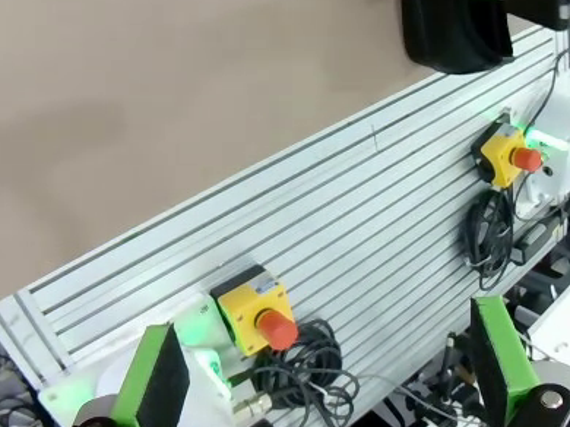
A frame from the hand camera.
| lens-to-point (x=392, y=277) distance (centimetres) | 82.8 |
| 3D dist point (x=461, y=293) to point (x=215, y=28) (centimetres) | 76.1 |
| camera-to-point (x=461, y=293) distance (centimetres) | 96.6 |
